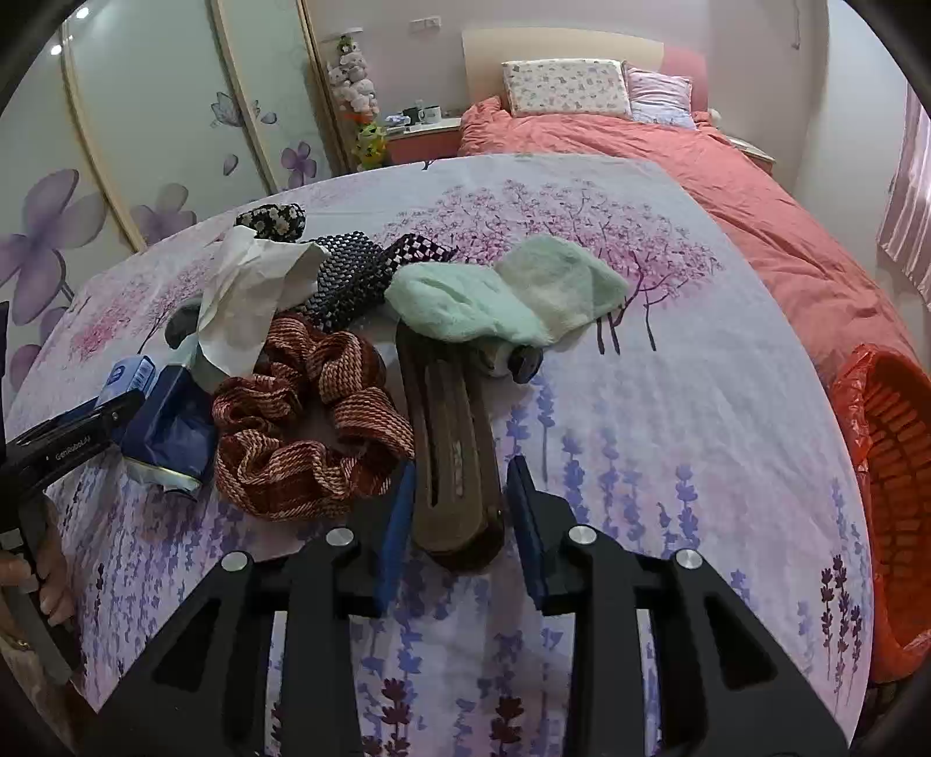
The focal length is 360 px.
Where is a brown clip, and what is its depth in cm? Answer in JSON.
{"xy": [457, 503], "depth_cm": 10.5}
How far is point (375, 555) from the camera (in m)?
0.071
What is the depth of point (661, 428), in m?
0.129
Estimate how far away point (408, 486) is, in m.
0.100
